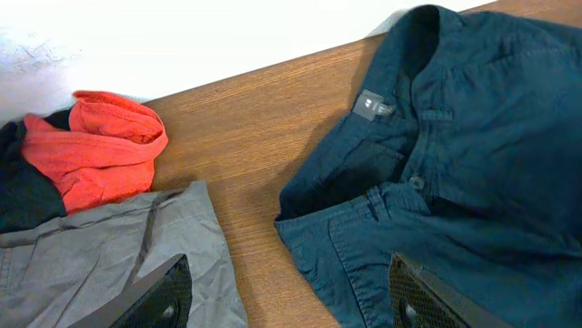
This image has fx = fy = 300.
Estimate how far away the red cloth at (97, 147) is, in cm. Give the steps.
Actual span: about 16.8 cm
Edge pixels: (42, 173), (160, 118)
Apparent span = sqrt((160 - 42)^2 + (173 - 118)^2) = 130 px
Depth = focal length * actual span / apparent span = 300 * 16.8 / 130 = 38.8 cm
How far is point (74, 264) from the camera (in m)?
0.344
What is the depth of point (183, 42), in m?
0.352
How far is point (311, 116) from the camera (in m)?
0.409
